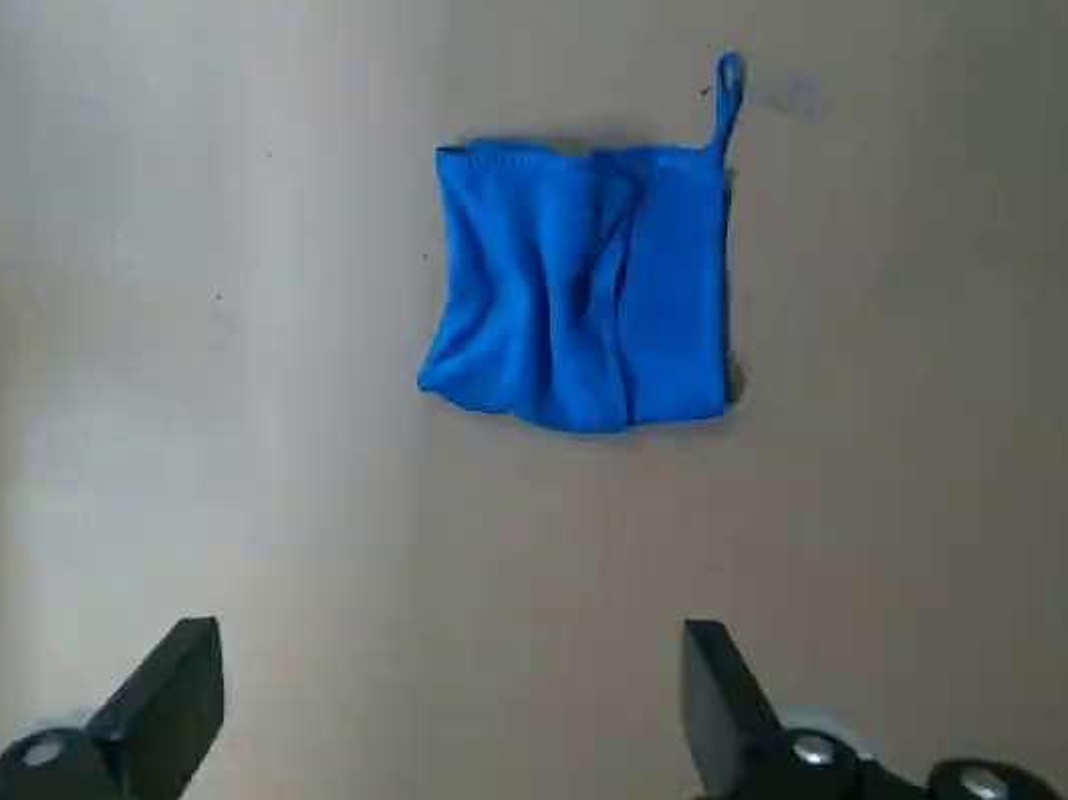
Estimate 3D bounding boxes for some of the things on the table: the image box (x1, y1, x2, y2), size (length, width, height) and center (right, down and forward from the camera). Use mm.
1. blue cloth: [417, 52, 746, 433]; [185, 157, 31]; [24, -74, 393] mm

